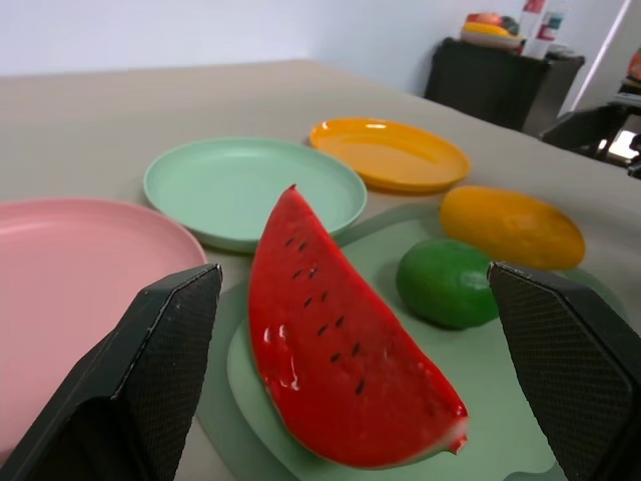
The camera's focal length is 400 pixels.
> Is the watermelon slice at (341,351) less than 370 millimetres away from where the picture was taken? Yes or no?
Yes
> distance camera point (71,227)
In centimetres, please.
About 28.2 centimetres.
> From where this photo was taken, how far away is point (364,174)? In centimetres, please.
40.9 centimetres, roughly.
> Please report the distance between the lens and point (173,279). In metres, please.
I'd estimate 0.084 metres.
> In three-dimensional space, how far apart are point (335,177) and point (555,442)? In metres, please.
They're about 0.349 metres apart.
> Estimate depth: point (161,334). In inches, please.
2.7 inches from the camera.
